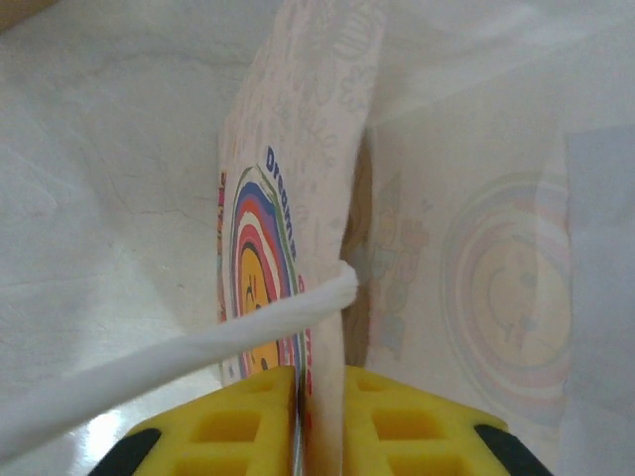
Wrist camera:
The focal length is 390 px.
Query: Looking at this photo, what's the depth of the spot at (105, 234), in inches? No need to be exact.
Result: 11 in.
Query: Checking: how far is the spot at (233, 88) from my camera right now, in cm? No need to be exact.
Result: 31 cm.
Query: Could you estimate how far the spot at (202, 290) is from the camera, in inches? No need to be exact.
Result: 12 in.
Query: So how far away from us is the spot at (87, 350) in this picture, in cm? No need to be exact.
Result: 29 cm.
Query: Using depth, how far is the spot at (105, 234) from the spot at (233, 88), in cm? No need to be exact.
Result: 15 cm.
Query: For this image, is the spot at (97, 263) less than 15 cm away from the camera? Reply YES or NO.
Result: NO.
